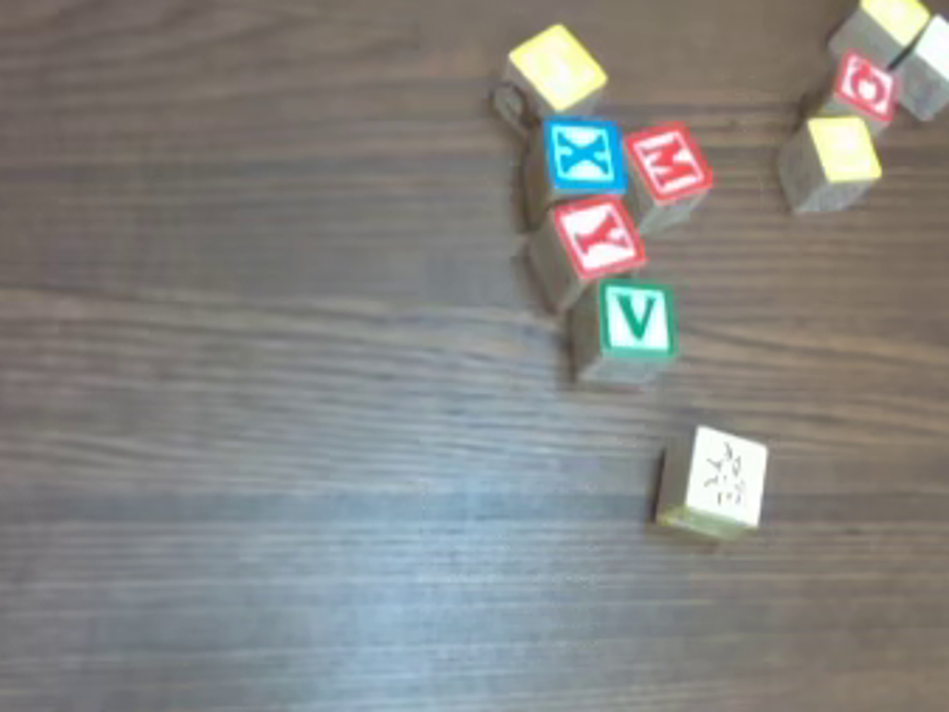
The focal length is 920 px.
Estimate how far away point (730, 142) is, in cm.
41.0
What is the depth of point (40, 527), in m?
0.28
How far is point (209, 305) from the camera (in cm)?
31.3
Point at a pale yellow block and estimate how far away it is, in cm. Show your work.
Location: (553, 57)
Edges: (532, 38), (585, 97)
Size in pixels = √((585 − 532)² + (97 − 38)²) = 79 px
Real size ≈ 3.0 cm
Distance from the camera = focal length × real size ÷ size in pixels = 920 × 3.0 ÷ 79 = 34.9 cm
